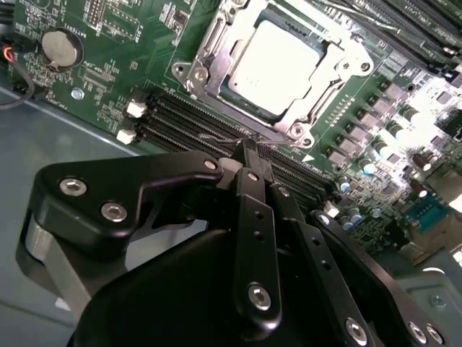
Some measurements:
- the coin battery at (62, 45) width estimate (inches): 1
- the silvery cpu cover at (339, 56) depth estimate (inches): 6
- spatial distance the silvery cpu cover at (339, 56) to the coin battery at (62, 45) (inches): 6
